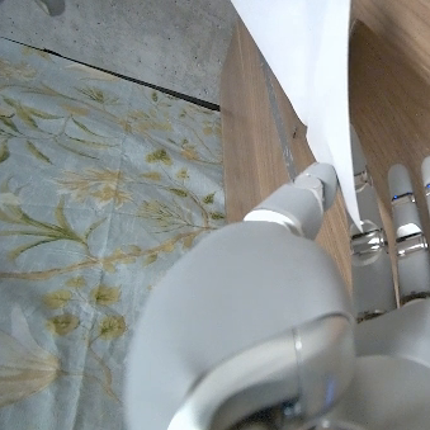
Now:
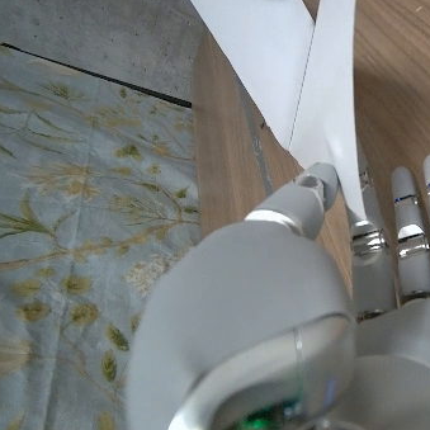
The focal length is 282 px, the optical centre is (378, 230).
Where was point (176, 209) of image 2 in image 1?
[204, 216]
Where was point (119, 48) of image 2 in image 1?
[152, 52]
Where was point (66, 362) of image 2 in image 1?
[93, 379]
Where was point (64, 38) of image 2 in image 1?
[101, 43]
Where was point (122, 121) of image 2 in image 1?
[153, 125]
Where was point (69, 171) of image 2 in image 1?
[101, 177]
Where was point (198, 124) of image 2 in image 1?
[226, 128]
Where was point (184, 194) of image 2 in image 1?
[211, 200]
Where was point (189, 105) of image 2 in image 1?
[217, 108]
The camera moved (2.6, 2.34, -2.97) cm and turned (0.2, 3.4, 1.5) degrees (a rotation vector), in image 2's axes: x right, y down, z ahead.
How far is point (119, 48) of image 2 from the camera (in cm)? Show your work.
Same point in image 1: (152, 52)
Lens distortion: small, but non-square pixels can throw off triangulation
Depth by eye ≈ 76.9 cm
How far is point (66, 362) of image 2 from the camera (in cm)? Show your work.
Same point in image 1: (93, 379)
Lens distortion: small, but non-square pixels can throw off triangulation
Depth by eye ≈ 33.0 cm
